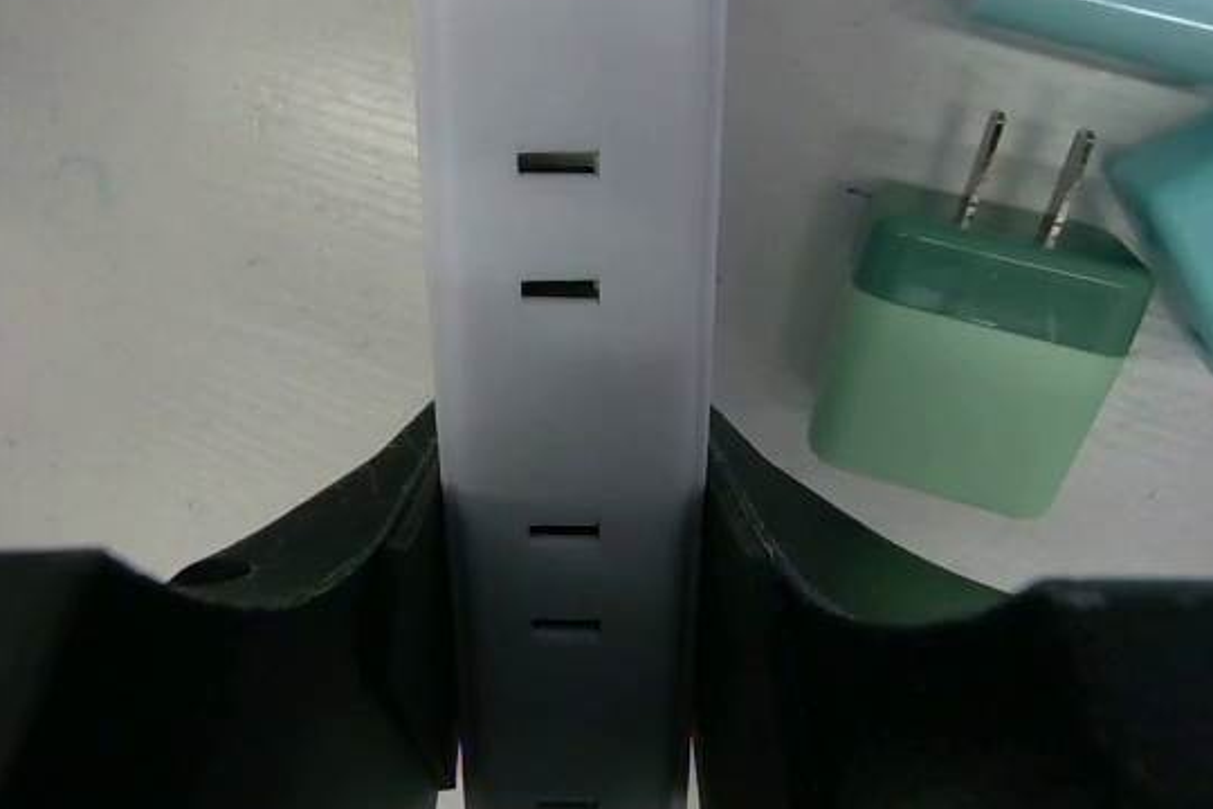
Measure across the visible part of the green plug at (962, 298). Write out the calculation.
True size ≈ 4.0 cm
Endpoints: (856, 267), (1127, 347)
Size in the image = √((1127 - 856)² + (347 - 267)²) = 283 px
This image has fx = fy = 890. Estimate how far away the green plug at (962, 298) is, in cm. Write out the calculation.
Depth = focal length · true size / size in the image = 890 · 4.0 / 283 = 12.6 cm
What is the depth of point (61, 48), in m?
0.188
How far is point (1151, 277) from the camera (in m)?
0.127
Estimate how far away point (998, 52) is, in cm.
14.2
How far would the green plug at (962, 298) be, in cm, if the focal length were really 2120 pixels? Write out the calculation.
Depth = focal length · true size / size in the image = 2120 · 4.0 / 283 = 30.0 cm
